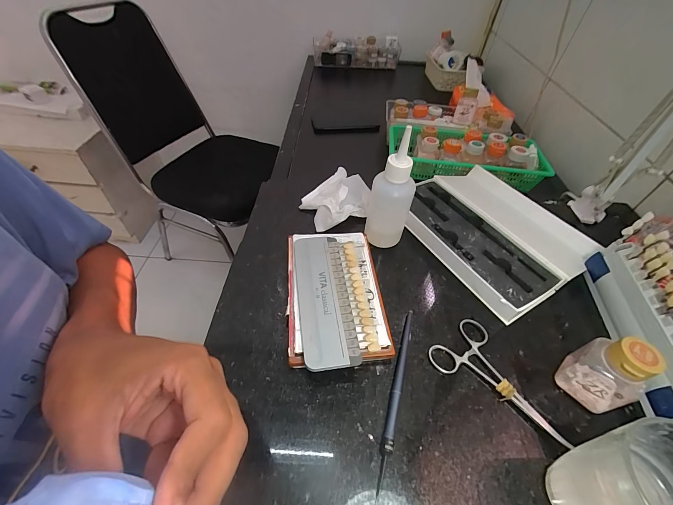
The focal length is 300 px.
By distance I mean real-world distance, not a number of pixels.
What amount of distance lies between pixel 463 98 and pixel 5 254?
2.318 feet

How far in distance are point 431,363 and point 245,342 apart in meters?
0.178

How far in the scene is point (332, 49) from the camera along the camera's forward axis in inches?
36.45

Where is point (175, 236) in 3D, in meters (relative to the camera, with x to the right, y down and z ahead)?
(-0.681, -0.066, 1.250)

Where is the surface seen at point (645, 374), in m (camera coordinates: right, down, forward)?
(0.226, 0.089, 0.216)

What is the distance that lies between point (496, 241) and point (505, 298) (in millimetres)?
82

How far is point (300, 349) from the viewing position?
260 millimetres

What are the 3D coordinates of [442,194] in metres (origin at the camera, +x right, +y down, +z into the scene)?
(0.148, -0.081, 0.413)

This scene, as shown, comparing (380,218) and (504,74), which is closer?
(380,218)

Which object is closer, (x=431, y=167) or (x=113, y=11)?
(x=431, y=167)

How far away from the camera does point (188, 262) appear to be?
1.299m

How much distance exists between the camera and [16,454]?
16.5 cm

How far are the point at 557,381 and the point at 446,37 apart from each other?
40.04 inches

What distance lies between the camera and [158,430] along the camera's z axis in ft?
0.578

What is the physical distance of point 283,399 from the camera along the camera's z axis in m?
0.253

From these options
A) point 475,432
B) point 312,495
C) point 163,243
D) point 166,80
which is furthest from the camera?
point 163,243

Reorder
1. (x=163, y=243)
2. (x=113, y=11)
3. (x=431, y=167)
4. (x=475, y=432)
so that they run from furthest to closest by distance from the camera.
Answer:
(x=163, y=243)
(x=113, y=11)
(x=431, y=167)
(x=475, y=432)

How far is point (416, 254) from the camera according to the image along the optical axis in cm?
36.6

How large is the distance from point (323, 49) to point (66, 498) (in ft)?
3.679

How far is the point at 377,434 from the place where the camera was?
23.9cm

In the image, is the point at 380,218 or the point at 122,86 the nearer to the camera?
the point at 380,218

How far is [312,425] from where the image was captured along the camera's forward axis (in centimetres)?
24.2

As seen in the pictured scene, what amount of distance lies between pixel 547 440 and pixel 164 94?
1.290 m
